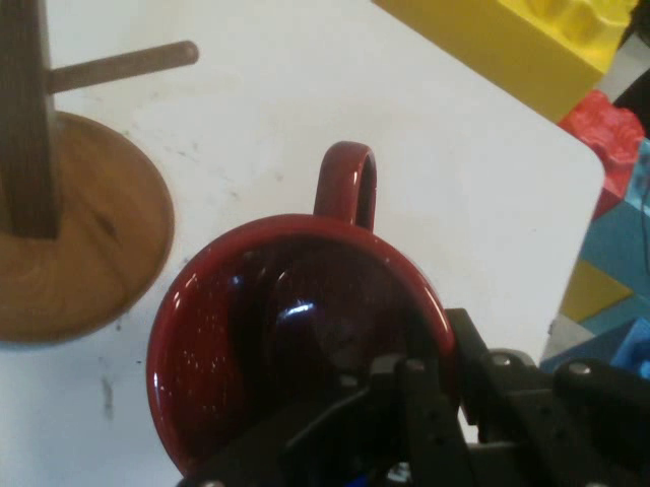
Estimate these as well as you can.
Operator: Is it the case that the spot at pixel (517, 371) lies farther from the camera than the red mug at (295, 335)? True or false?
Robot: false
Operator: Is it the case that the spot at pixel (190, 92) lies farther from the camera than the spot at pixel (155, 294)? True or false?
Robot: true
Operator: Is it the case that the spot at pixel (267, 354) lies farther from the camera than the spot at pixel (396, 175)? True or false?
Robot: false
